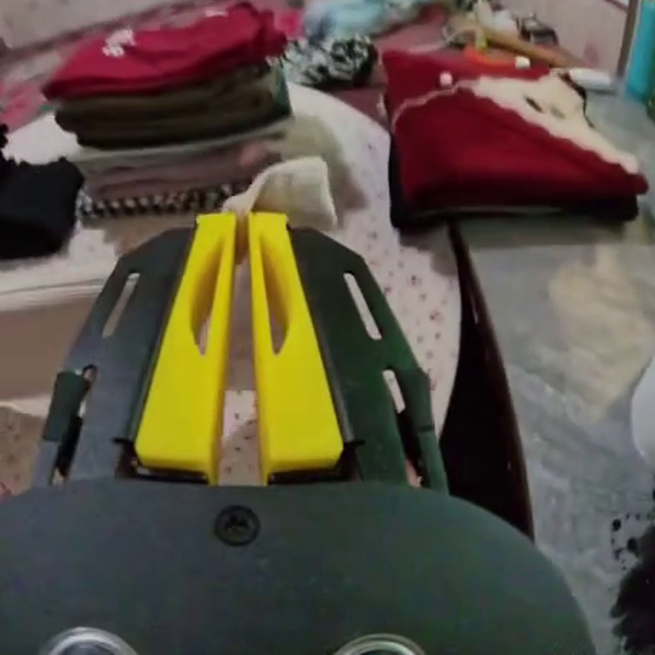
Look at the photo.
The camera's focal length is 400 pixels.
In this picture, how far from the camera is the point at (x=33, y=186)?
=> 78.0 cm
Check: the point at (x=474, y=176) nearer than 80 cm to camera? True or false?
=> True
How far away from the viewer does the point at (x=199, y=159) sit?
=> 74.0 cm
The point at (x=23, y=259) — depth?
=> 76.0 cm
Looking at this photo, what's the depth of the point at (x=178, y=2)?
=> 246.9 cm
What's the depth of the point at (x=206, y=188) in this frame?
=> 78.6 cm
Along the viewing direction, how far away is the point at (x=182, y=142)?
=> 69.5 cm
